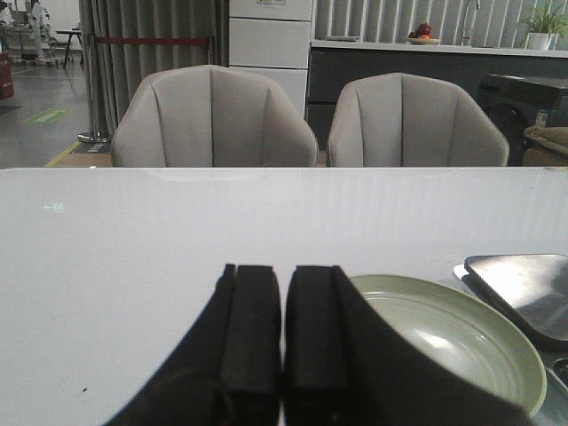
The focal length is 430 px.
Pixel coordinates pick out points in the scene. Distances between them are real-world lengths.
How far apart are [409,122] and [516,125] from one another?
981 millimetres

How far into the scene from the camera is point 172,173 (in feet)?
2.68

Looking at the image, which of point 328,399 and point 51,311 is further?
point 51,311

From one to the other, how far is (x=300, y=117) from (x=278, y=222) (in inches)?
20.55

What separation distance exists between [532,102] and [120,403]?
2050 mm

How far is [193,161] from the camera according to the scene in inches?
43.55

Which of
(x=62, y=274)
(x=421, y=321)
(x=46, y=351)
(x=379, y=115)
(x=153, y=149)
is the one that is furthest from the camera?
(x=379, y=115)

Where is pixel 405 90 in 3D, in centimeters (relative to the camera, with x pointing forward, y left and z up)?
(122.0, -33.6, 28.5)

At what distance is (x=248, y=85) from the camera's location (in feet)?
3.68

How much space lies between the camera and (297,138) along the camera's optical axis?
1070 millimetres

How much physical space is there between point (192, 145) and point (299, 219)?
546mm

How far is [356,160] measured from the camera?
115.6 centimetres

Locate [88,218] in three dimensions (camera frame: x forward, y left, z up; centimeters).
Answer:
(61.5, 27.6, -3.6)

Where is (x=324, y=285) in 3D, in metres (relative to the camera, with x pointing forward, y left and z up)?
(0.104, -0.010, -0.022)

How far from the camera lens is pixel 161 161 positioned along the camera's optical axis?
1.05 metres

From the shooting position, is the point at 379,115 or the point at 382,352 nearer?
the point at 382,352

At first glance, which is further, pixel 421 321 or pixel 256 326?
pixel 421 321

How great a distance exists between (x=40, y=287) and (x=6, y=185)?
345mm

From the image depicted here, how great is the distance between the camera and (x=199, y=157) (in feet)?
3.66

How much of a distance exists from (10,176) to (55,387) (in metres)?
0.54

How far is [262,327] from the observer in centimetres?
8.7

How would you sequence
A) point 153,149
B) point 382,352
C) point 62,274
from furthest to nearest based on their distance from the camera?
point 153,149
point 62,274
point 382,352

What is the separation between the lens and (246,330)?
8.5cm
